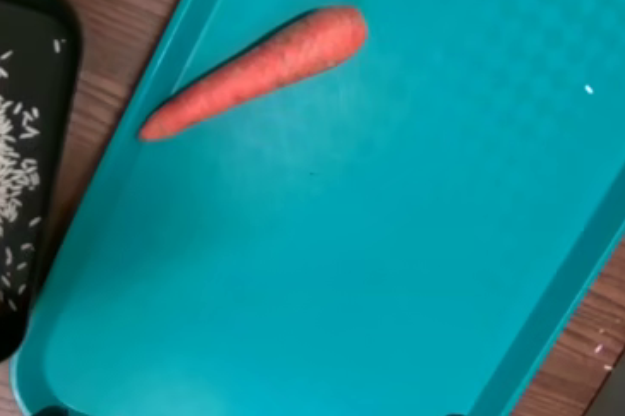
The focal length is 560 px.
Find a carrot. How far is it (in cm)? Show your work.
Pixel: (321, 40)
Edges: (141, 130), (363, 19)
Size in pixels = √((363 − 141)² + (130 − 19)²) = 248 px
Physical size ≈ 12.6 cm
Distance = focal length × physical size / size in pixels = 560 × 12.6 / 248 = 28.5 cm
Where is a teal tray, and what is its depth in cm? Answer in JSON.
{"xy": [333, 255], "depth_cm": 33.3}
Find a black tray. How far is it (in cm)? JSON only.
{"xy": [24, 14], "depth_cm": 27.1}
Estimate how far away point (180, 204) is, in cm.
30.9
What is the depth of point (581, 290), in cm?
35.6
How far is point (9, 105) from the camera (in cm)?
28.0
